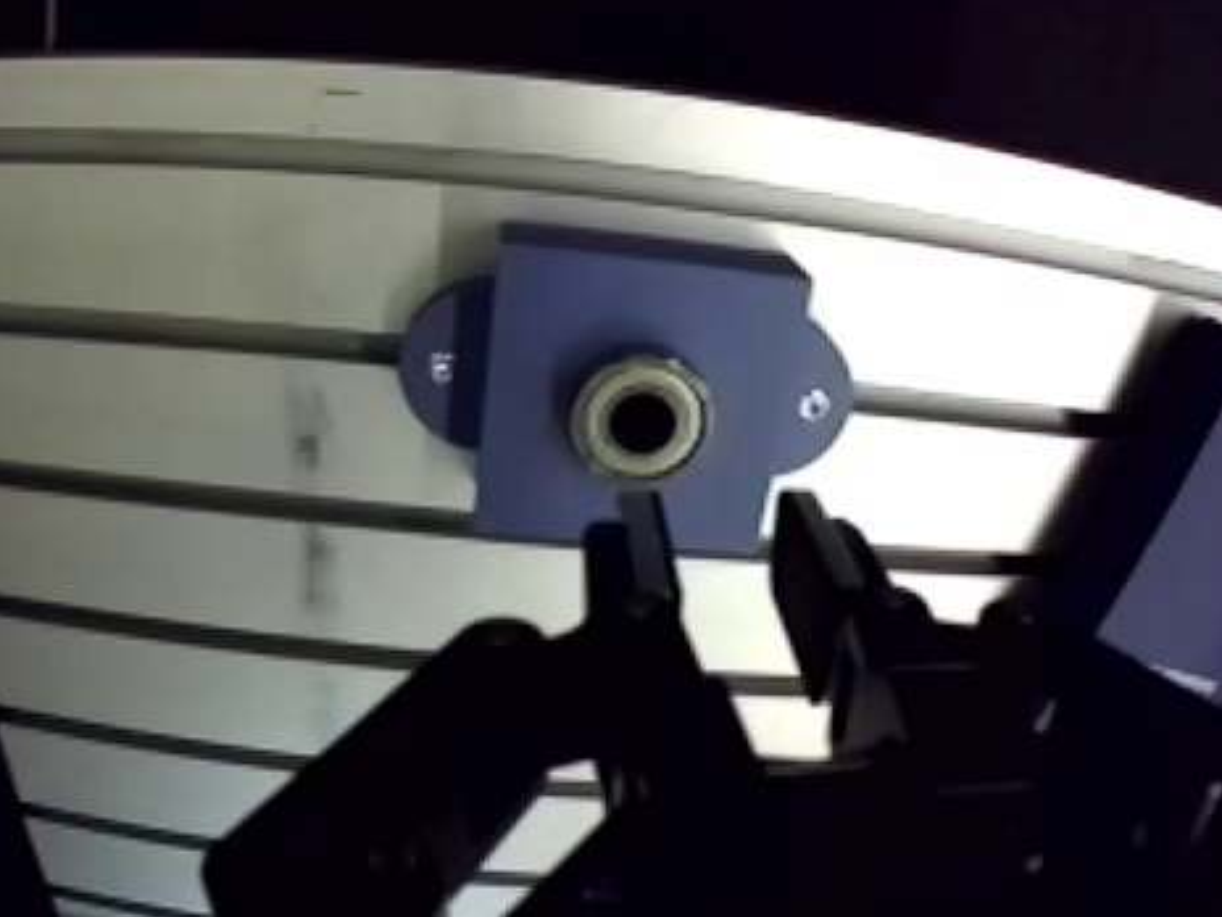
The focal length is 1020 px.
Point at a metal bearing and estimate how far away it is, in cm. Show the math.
Location: (643, 412)
Opposite edges: (570, 418), (709, 418)
Apparent span = 709 − 570 = 139 px
Real span ≈ 3.3 cm
Distance from the camera = focal length × real span ÷ apparent span = 1020 × 3.3 ÷ 139 = 24.2 cm
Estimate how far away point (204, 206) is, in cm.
24.7
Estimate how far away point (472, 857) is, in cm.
12.1
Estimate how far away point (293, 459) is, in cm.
27.6
